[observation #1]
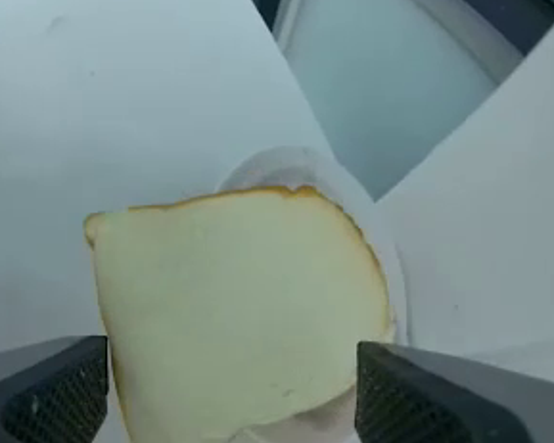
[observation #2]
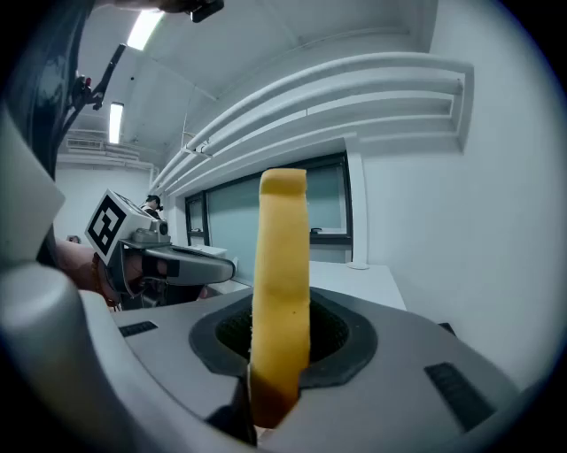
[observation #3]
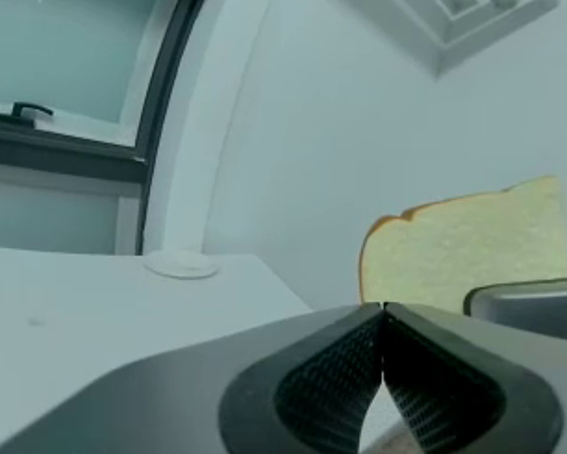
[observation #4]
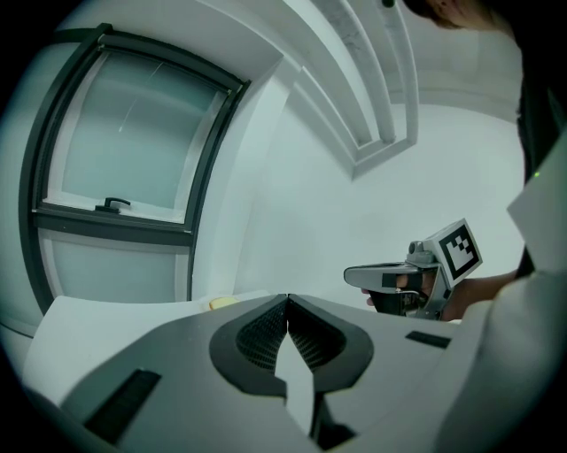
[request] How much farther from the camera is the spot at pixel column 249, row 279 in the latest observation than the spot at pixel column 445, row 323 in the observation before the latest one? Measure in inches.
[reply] 18.5
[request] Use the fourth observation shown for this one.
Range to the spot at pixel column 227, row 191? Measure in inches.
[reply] 15.1
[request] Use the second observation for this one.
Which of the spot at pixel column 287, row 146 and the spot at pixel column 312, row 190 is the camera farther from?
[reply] spot at pixel column 312, row 190
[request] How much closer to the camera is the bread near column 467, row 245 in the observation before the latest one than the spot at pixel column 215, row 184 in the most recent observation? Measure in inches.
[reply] 13.1
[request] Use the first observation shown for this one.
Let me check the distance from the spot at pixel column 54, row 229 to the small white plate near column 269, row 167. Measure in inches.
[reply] 5.5
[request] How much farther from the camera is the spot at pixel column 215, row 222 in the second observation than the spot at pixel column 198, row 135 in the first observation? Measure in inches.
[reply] 84.7
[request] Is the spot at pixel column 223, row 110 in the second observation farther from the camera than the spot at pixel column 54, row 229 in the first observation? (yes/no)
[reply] yes
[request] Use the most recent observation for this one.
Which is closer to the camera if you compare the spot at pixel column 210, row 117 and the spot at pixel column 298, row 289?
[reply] spot at pixel column 210, row 117
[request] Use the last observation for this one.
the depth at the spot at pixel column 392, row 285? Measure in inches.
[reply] 5.1
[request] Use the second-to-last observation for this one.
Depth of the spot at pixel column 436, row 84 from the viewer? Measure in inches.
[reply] 41.0
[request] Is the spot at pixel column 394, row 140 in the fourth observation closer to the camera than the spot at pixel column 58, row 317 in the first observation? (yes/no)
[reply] no
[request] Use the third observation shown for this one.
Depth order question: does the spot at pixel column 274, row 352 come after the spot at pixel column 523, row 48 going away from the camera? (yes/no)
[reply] no
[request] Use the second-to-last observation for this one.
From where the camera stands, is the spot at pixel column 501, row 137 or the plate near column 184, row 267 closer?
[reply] plate near column 184, row 267
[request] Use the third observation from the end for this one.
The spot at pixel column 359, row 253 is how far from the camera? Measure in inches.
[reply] 37.5
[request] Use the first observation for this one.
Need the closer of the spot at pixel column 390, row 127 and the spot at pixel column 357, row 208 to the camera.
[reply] spot at pixel column 357, row 208
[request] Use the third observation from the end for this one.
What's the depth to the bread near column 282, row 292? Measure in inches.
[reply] 2.4
